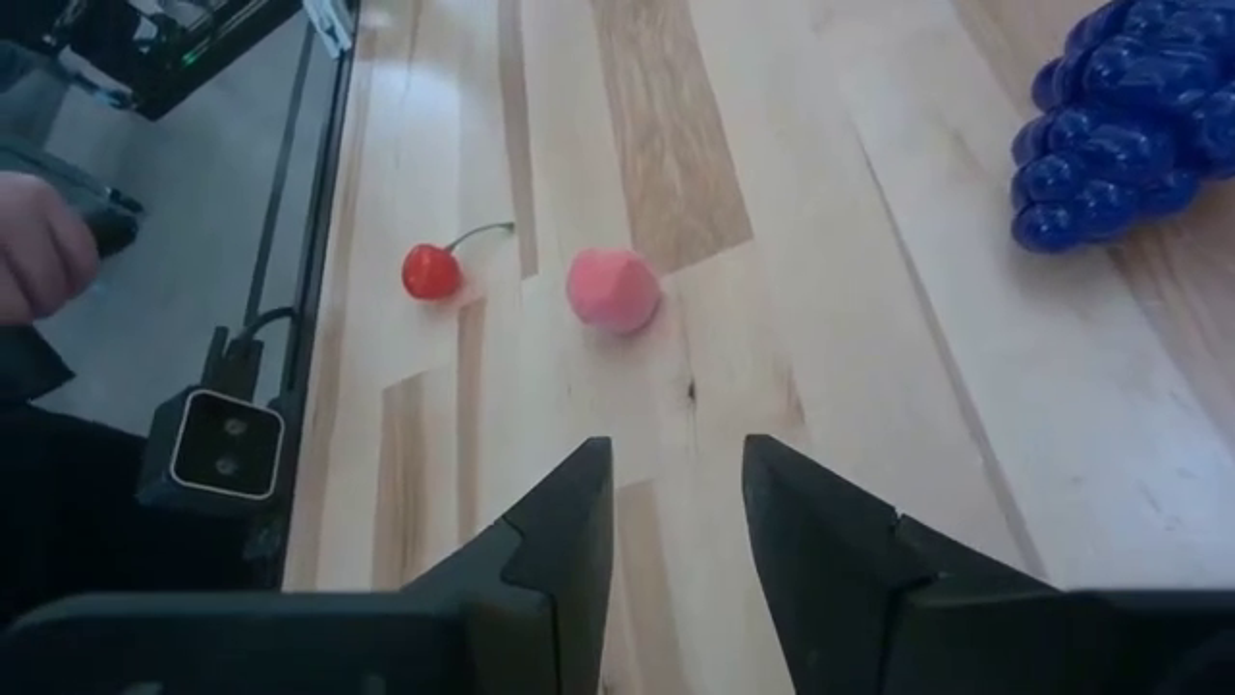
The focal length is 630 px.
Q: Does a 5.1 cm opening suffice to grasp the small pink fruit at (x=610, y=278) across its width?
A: yes
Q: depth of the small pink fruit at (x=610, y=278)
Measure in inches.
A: 8.3 in, roughly.
